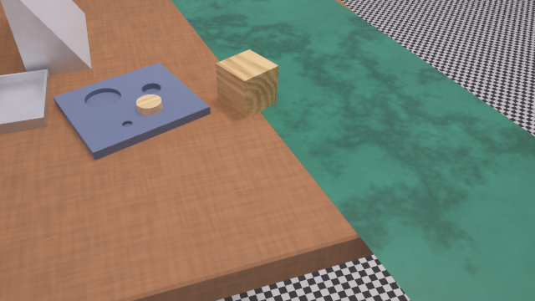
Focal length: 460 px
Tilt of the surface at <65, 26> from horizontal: 61°
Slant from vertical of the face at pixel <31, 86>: 90°
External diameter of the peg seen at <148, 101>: 0.9 in
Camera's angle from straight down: 50°
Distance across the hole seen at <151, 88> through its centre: 0.7 in
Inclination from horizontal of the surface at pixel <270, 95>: 90°
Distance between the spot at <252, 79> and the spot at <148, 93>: 4.4 in
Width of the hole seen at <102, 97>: 1.3 in
